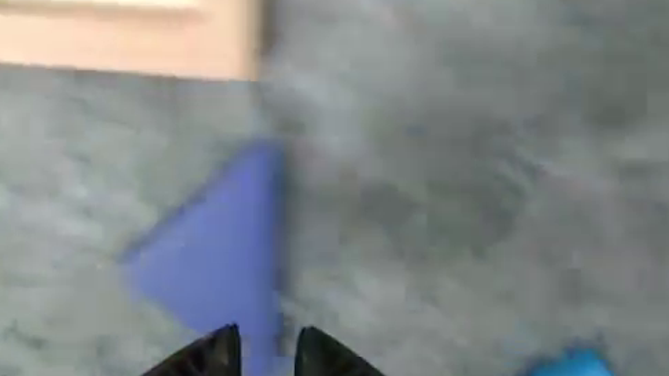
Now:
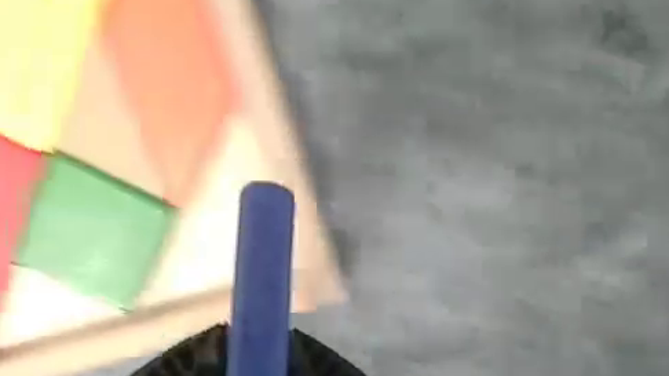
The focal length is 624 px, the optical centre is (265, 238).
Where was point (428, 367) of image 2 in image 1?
[323, 226]
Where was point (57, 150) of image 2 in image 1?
out of view
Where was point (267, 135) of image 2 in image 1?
out of view
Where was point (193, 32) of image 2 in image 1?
out of view
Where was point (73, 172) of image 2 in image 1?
out of view
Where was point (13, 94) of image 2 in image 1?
out of view
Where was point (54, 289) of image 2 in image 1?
out of view
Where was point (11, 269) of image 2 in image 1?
out of view
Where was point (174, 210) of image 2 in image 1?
out of view
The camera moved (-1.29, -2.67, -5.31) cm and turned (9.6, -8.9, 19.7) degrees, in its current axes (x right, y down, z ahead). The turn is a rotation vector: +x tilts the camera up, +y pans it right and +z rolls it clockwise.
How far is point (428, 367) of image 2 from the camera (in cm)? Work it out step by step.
In image 1: (323, 226)
Lens distortion: small
With the camera's turn undone = (323, 226) rotated by (-9.6, 8.9, -19.7) degrees = (433, 294)
Disparity in y = 294 - 367 = -73 px
Pixels from centre = 294 - 238 = 56 px
Depth = (focal length × move down - pixels from centre × move ahead) / disparity = (624 × (-2.67) - 56 × (-5.31)) / (-73) = (-1666.08 - (-297.36)) / (-73) = -1368.72 / (-73) = 18.7 cm
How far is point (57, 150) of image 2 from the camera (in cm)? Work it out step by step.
In image 1: out of view, so can't triangulate
Depth by eye ≈ 16.6 cm
